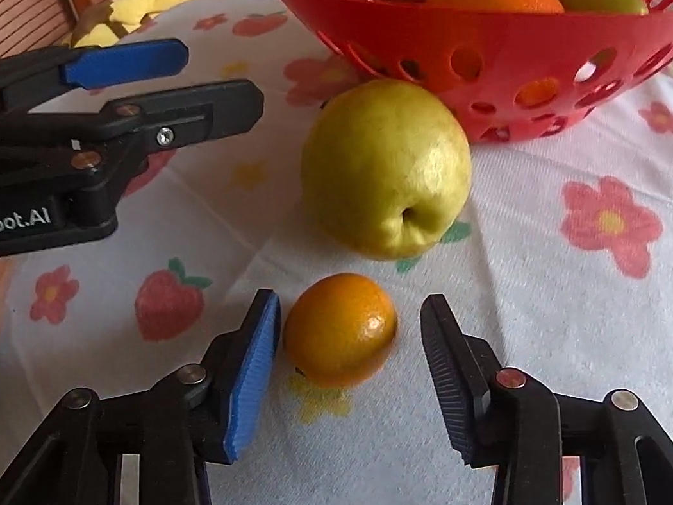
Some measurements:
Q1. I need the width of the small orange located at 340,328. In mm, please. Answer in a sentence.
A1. To fit around the small orange located at 340,328, the fingers should spread 35 mm.

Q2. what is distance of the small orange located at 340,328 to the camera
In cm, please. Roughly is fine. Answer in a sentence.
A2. In this image, the depth of the small orange located at 340,328 is roughly 11 cm.

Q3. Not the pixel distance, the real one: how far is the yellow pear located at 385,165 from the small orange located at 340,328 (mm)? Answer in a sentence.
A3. In the real scene, the yellow pear located at 385,165 and the small orange located at 340,328 are separated by 47 mm, point to point.

